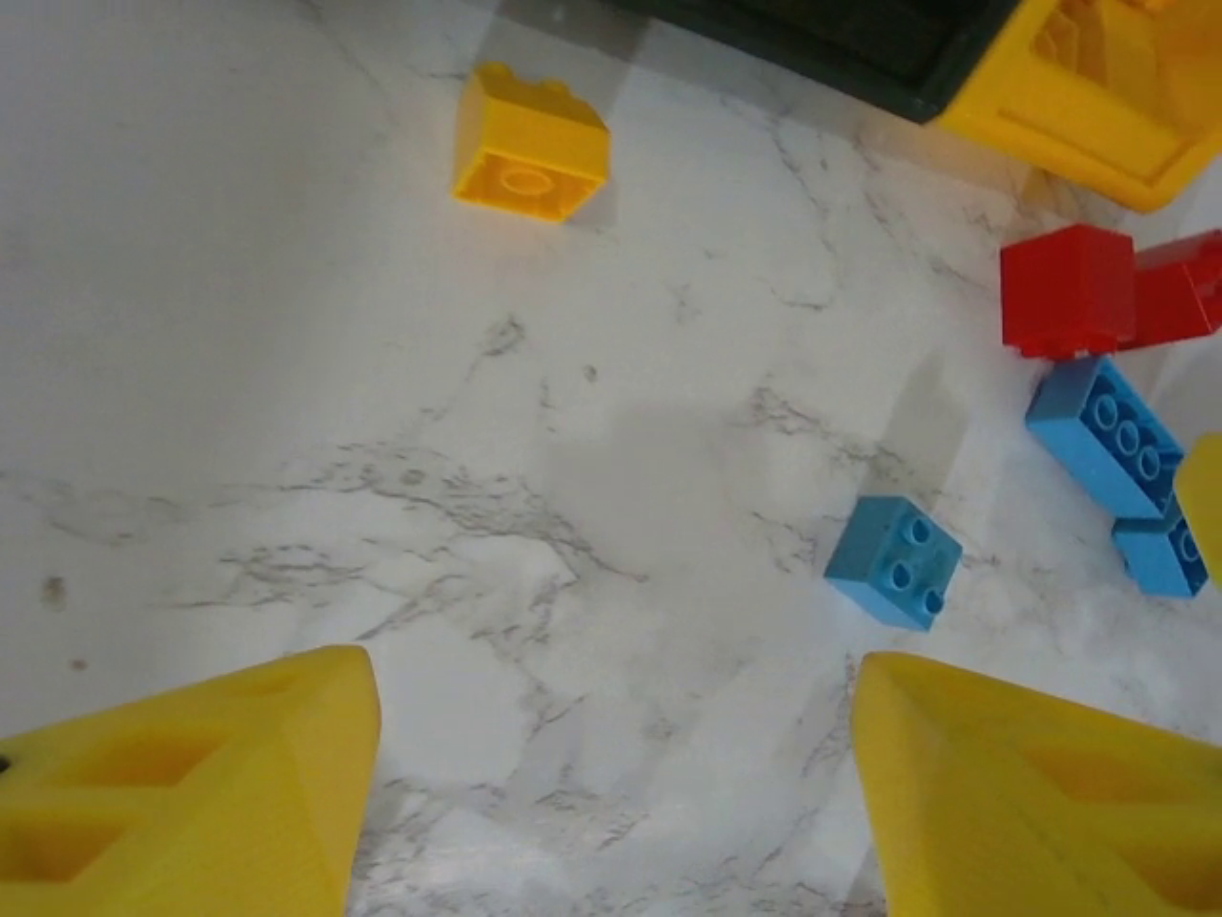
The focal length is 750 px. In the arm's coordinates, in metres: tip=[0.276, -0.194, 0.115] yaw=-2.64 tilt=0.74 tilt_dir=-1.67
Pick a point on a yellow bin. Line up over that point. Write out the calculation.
Yellow bin: at (1096, 90)
Spot straight below the gripper: (426, 600)
Offset right in the picture ≈ 0.202 m
Offset up in the picture ≈ 0.161 m
Picture right, in the arm's axes = (cos(yaw), sin(yaw)) = (cos(-2.64), sin(-2.64)) = (-0.877, -0.481)
Picture up, in the arm's axes = (-sin(yaw), cos(yaw)) = (0.481, -0.877)
Move = offset right * picture right + offset up * picture up = 0.202 * (-0.877, -0.481) + 0.161 * (0.481, -0.877) = (-0.100, -0.238) m
Target = tip + move = (0.276, -0.194) + (-0.100, -0.238) = (0.176, -0.432) m
Length of the move = sqrt((-0.100)^2 + (-0.238)^2) = 0.258 m
Lined up to begin with (within 0.02 m)? 0.258 >= 0.02, so no
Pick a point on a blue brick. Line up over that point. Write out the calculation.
Blue brick: at (892, 562)
Spot straight below the gripper: (426, 600)
Offset right in the picture ≈ 0.135 m
Offset up in the picture ≈ 0.008 m
Picture right, in the arm's axes = (cos(yaw), sin(yaw)) = (cos(-2.64), sin(-2.64)) = (-0.877, -0.481)
Picture up, in the arm's axes = (-sin(yaw), cos(yaw)) = (0.481, -0.877)
Move = offset right * picture right + offset up * picture up = 0.135 * (-0.877, -0.481) + 0.008 * (0.481, -0.877) = (-0.115, -0.072) m
Target = tip + move = (0.276, -0.194) + (-0.115, -0.072) = (0.161, -0.266) m
Length of the move = sqrt((-0.115)^2 + (-0.072)^2) = 0.136 m
Lined up to begin with (within 0.02 m)? 0.136 >= 0.02, so no
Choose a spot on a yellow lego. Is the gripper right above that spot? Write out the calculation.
Yellow lego: at (531, 148)
Spot straight below the gripper: (426, 600)
Offset right in the picture ≈ 0.014 m
Offset up in the picture ≈ 0.106 m
Picture right, in the arm's axes = (cos(yaw), sin(yaw)) = (cos(-2.64), sin(-2.64)) = (-0.877, -0.481)
Picture up, in the arm's axes = (-sin(yaw), cos(yaw)) = (0.481, -0.877)
Move = offset right * picture right + offset up * picture up = 0.014 * (-0.877, -0.481) + 0.106 * (0.481, -0.877) = (0.039, -0.100) m
Target = tip + move = (0.276, -0.194) + (0.039, -0.100) = (0.315, -0.294) m
Length of the move = sqrt(0.039^2 + (-0.100)^2) = 0.107 m
Lined up (within 0.02 m)? 0.107 >= 0.02, so no
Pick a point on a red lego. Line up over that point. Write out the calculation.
Red lego: at (1066, 281)
Spot straight below the gripper: (426, 600)
Offset right in the picture ≈ 0.217 m
Offset up in the picture ≈ 0.105 m
Picture right, in the arm's axes = (cos(yaw), sin(yaw)) = (cos(-2.64), sin(-2.64)) = (-0.877, -0.481)
Picture up, in the arm's axes = (-sin(yaw), cos(yaw)) = (0.481, -0.877)
Move = offset right * picture right + offset up * picture up = 0.217 * (-0.877, -0.481) + 0.105 * (0.481, -0.877) = (-0.140, -0.196) m
Target = tip + move = (0.276, -0.194) + (-0.140, -0.196) = (0.136, -0.390) m
Length of the move = sqrt((-0.140)^2 + (-0.196)^2) = 0.241 m
Lined up to begin with (within 0.02 m)? 0.241 >= 0.02, so no
